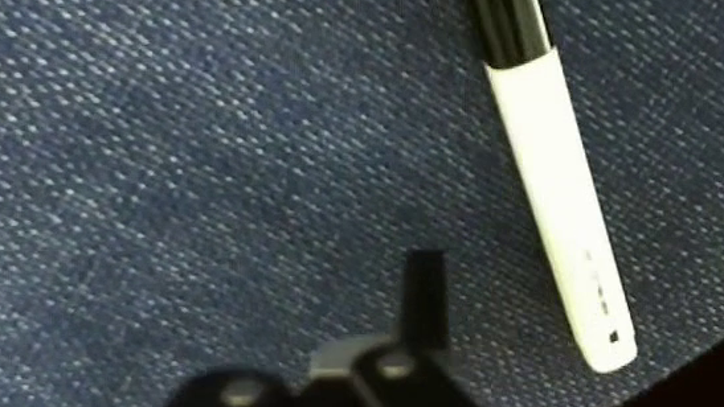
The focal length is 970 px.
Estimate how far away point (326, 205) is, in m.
0.270
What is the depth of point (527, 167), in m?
0.261
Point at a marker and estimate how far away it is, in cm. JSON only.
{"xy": [548, 156], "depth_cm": 25.8}
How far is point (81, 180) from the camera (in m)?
0.257
